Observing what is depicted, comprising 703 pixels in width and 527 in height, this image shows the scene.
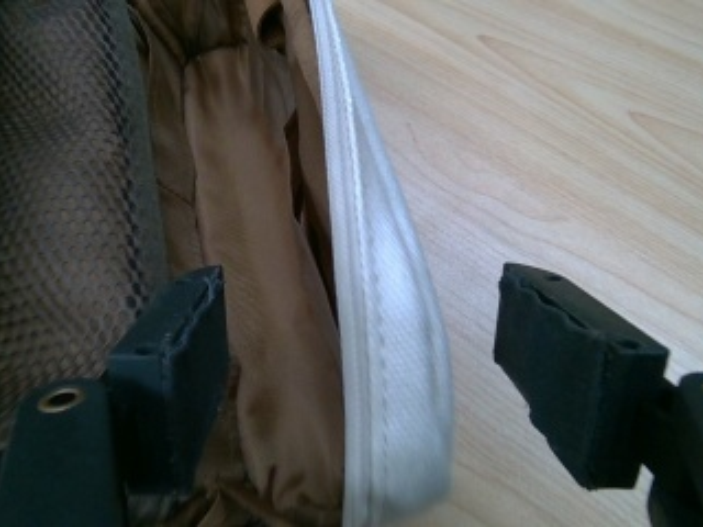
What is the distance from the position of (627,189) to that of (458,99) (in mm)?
78

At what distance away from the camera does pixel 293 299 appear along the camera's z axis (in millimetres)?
178

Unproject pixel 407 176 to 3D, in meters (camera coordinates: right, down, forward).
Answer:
(0.023, -0.036, 0.202)

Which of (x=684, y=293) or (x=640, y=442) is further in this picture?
(x=684, y=293)

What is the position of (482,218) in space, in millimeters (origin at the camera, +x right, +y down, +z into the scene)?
(51, -18, 192)

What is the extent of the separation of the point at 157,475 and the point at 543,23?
24.9 centimetres

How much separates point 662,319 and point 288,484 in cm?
14.0

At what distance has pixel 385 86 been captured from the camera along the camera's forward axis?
8.72 inches

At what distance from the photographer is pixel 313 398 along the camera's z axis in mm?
163

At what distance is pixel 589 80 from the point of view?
0.708 feet

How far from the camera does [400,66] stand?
226 millimetres

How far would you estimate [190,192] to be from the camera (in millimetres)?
197

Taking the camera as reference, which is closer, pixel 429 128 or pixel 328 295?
pixel 328 295

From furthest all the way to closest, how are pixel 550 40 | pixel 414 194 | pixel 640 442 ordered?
pixel 550 40
pixel 414 194
pixel 640 442

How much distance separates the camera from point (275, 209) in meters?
0.191

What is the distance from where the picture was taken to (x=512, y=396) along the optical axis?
165 mm

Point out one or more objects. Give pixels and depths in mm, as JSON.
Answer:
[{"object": "open pouch", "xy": [190, 220], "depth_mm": 193}]

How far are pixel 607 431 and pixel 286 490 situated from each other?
0.360 ft
